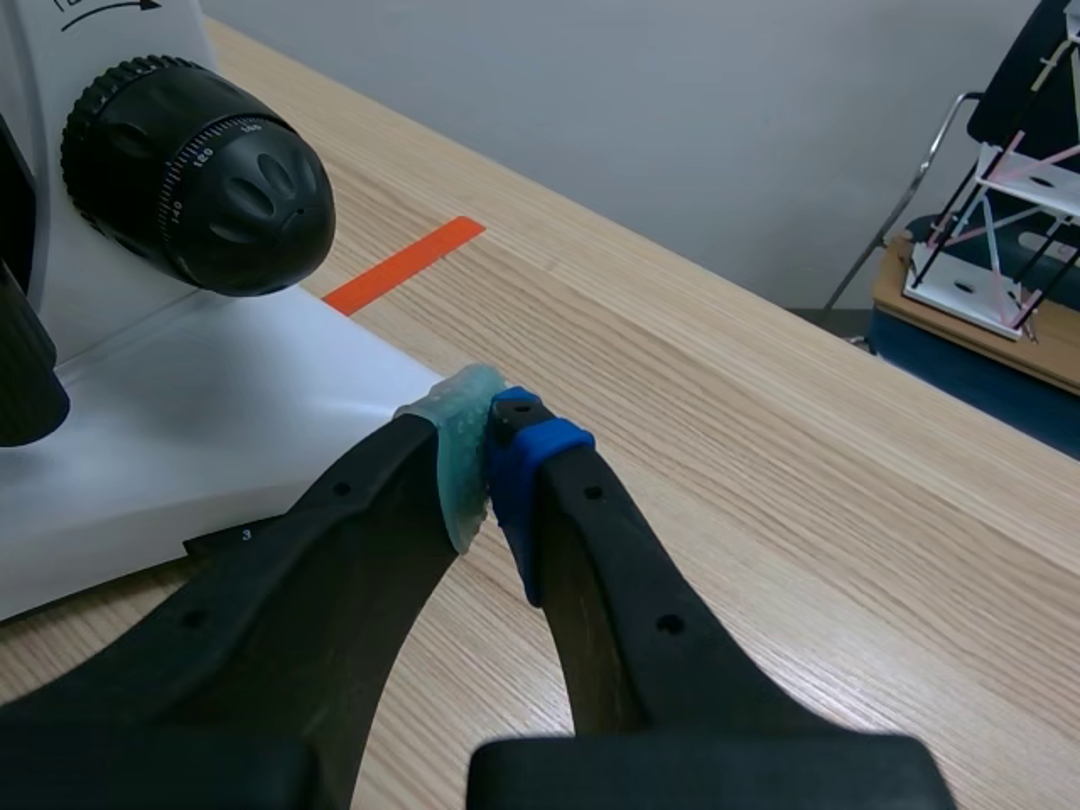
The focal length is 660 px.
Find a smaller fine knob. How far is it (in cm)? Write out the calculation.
Location: (270, 194)
Endpoints: (147, 262), (253, 98)
Apparent size = sqrt((253 - 147)**2 + (262 - 98)**2) = 195 px
Physical size ~ 5.1 cm
Distance from the camera = focal length * physical size / apparent size = 660 * 5.1 / 195 = 17.3 cm
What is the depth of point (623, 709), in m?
0.06
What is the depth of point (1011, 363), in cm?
82.9
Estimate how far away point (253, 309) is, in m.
0.24
